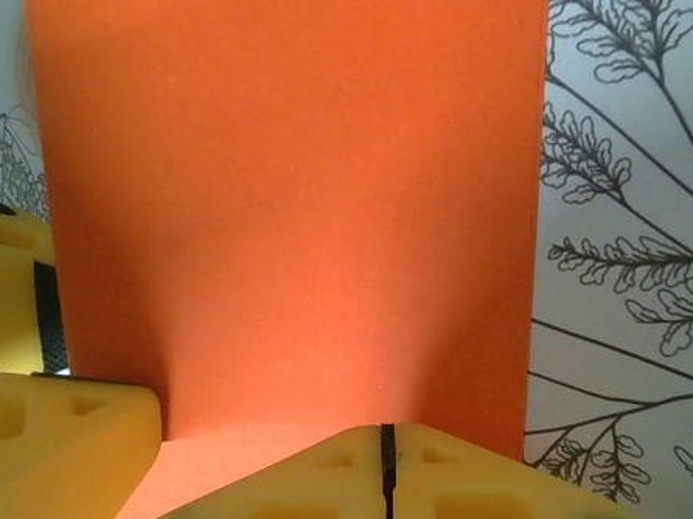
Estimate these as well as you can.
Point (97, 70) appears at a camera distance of 0.105 meters.
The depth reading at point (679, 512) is 0.078 meters.
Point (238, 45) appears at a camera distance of 0.093 meters.
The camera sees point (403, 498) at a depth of 0.069 meters.
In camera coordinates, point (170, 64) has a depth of 0.099 meters.
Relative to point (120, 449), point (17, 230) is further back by 0.036 meters.
